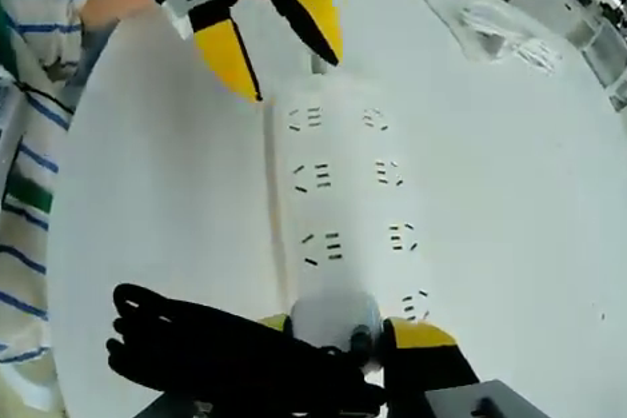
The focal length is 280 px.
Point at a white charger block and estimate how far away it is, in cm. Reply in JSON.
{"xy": [352, 249], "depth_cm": 17.9}
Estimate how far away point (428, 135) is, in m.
0.27
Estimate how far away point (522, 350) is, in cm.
20.7
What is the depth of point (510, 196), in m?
0.26
